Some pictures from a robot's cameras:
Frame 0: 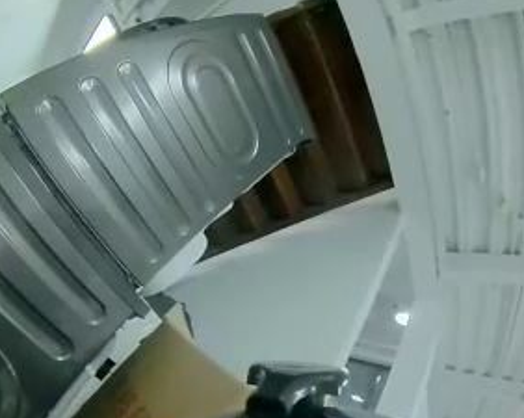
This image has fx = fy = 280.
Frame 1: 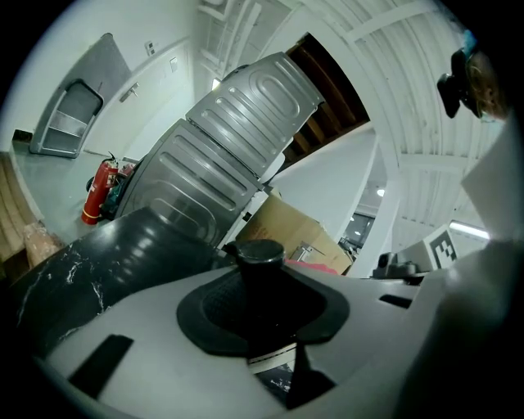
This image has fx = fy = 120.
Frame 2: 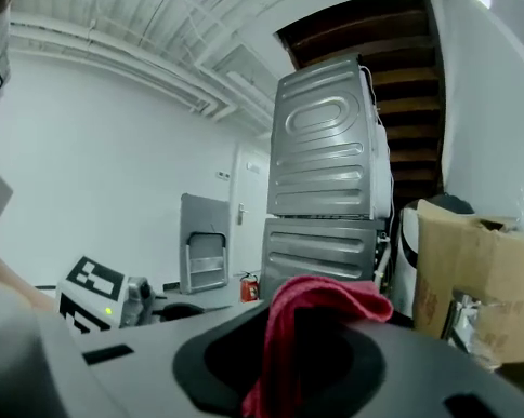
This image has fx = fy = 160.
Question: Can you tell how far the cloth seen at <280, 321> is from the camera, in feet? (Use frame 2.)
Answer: Roughly 0.3 ft from the viewpoint.

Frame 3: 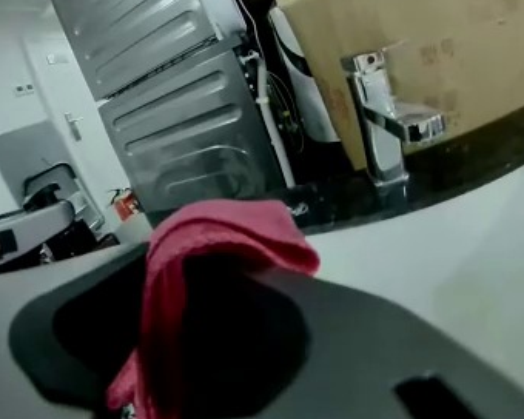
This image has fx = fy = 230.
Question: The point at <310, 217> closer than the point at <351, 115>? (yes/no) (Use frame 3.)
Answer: yes

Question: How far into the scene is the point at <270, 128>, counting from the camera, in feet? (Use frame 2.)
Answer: Somewhere near 8.3 ft.

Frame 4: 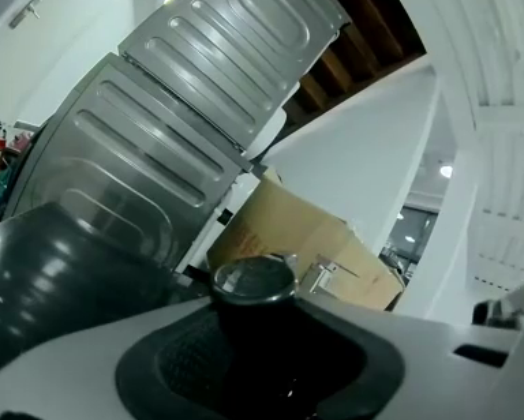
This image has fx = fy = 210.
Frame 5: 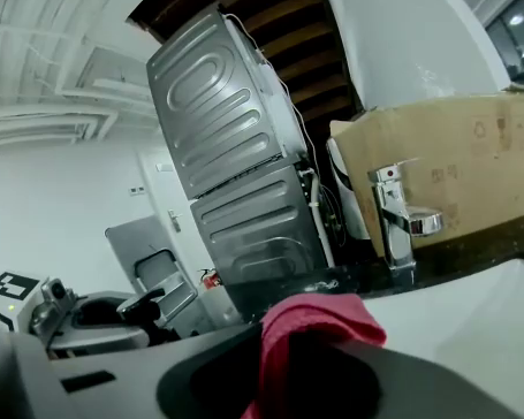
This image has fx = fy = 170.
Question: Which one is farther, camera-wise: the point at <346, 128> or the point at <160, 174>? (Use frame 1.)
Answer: The point at <346, 128>, I'd say.

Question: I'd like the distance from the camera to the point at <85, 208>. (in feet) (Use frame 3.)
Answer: Estimated at 5.5 ft.

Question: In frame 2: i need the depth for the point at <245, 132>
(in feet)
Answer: The point at <245, 132> sits about 8.9 ft away.

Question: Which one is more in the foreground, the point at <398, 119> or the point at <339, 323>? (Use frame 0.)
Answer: The point at <339, 323> is nearer the lens.

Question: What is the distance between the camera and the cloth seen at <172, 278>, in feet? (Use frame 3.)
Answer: 0.3 ft.

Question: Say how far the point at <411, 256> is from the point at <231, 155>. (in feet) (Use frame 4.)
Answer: The distance is about 14.6 ft.

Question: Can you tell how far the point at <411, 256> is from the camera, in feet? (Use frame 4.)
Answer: I'd estimate 11.8 ft.

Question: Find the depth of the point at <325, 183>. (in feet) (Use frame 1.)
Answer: 4.5 ft or so.

